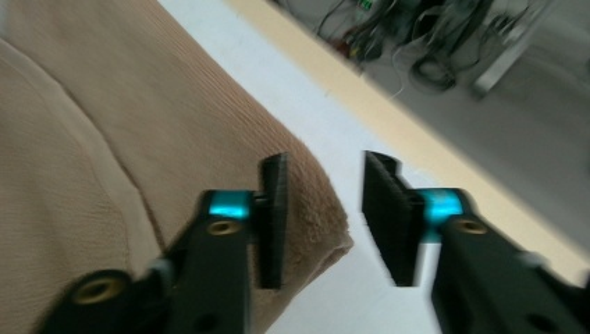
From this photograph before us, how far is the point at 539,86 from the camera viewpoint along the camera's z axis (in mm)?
1371

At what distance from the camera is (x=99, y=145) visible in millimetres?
228

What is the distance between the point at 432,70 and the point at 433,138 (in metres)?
1.168

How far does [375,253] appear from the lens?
27.8cm

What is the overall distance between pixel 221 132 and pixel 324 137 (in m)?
0.188

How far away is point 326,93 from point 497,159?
1.050 metres

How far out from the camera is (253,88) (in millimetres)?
371

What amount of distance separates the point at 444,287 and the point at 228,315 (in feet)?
0.161

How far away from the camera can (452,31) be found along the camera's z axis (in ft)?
4.462

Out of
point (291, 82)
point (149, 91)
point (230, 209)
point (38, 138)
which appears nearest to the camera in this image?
point (230, 209)

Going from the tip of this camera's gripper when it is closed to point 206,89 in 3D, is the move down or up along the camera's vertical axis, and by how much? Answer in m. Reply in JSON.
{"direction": "up", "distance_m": 0.053}

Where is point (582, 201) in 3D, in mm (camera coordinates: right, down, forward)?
(1015, 117, 1056)

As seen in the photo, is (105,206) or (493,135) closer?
(105,206)

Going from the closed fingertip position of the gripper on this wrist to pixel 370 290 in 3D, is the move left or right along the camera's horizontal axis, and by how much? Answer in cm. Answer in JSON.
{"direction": "right", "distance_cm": 5.8}

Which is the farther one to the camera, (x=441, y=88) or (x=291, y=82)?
(x=441, y=88)

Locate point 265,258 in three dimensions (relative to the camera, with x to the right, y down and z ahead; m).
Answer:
(-0.008, 0.026, 0.086)

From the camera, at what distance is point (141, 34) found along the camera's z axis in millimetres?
193

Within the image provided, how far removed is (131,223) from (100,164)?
0.051m

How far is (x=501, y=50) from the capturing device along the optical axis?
1488mm

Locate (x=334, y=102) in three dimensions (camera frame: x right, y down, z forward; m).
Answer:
(0.051, -0.081, 0.374)

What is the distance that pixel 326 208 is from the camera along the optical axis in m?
0.118

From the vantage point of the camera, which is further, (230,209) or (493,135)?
(493,135)

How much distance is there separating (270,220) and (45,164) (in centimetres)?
26.3

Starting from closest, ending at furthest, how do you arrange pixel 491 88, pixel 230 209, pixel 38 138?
1. pixel 230 209
2. pixel 38 138
3. pixel 491 88

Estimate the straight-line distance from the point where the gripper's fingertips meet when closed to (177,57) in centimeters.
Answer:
13.1

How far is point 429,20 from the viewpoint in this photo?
54.02 inches

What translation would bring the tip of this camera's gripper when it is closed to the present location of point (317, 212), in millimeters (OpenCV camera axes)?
(0, 9, 5)
